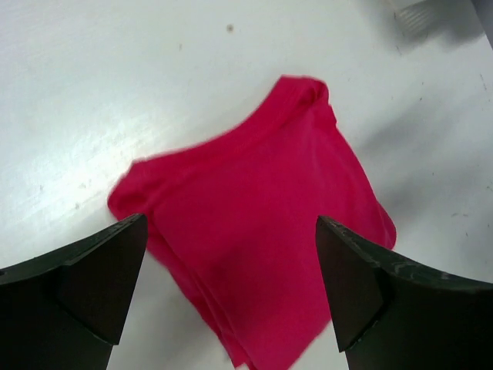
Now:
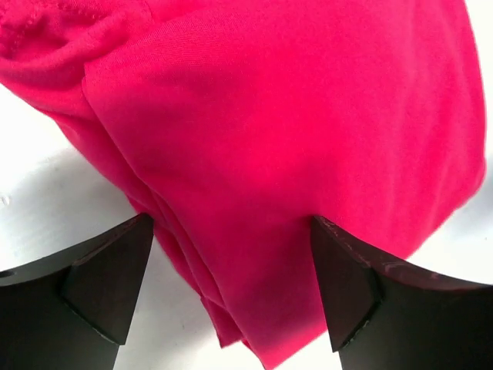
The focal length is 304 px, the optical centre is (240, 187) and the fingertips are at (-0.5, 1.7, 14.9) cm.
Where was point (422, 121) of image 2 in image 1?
[336, 209]
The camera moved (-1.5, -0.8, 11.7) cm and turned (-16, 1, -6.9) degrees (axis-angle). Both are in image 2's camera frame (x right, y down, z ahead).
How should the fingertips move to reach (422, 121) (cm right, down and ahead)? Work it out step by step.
In image 1: (336, 209)
Lens distortion: small
Corrected for the turn = (336, 209) rotated by (16, -1, 6.9) degrees = (333, 135)
Parallax in x = 333 - 422 = -89 px
Pixels from centre = 333 - 240 = 93 px
Depth = (focal length · move right - pixels from centre · move ahead) / parallax = (304 · (-1.5) - 93 · 11.7) / (-89) = (-456 - 1088.1) / (-89) = -1544.1 / (-89) = 17.3 cm
Right of the camera ≈ 10.5 cm
Down from the camera ≈ -3.9 cm
Offset = (right, down, depth) - fingertips = (10.5, -3.9, 17.3) - (-0.5, 1.7, 14.9) = (11.0, -5.6, 2.4) cm
Would closing now pinch that exact spot? no
